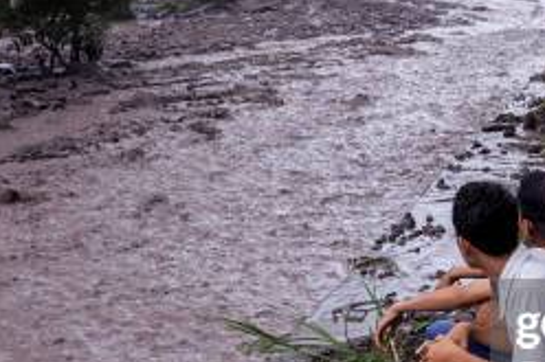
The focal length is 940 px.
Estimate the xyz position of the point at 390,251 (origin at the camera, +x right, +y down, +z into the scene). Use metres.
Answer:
(1.01, 0.61, 8.06)

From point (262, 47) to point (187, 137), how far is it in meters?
11.9

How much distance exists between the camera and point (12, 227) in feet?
31.6

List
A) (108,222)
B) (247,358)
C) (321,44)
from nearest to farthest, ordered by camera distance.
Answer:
1. (247,358)
2. (108,222)
3. (321,44)

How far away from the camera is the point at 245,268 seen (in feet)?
26.4

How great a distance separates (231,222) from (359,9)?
90.7 ft

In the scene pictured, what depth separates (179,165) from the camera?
12102 millimetres

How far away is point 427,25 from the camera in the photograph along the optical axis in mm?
31201

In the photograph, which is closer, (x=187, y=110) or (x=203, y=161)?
(x=203, y=161)

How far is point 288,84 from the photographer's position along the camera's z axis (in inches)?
738

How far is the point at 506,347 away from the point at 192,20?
29.1 m

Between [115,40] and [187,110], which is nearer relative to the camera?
[187,110]

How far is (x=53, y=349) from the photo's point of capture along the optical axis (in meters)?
6.58

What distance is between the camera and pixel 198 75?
65.9ft

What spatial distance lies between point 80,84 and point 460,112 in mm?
7642

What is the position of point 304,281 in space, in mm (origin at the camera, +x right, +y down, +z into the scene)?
(262, 818, 7631)

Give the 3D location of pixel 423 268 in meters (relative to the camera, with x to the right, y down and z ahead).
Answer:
(1.20, 0.70, 7.41)

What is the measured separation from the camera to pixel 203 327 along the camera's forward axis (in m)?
6.81

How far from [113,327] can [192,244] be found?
6.67 feet

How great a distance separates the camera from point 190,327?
6827 mm

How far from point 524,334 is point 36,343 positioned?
4283 mm

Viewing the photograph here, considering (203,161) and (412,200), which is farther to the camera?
(203,161)

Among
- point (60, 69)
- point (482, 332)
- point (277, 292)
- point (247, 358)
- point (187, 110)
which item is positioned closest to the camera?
point (482, 332)
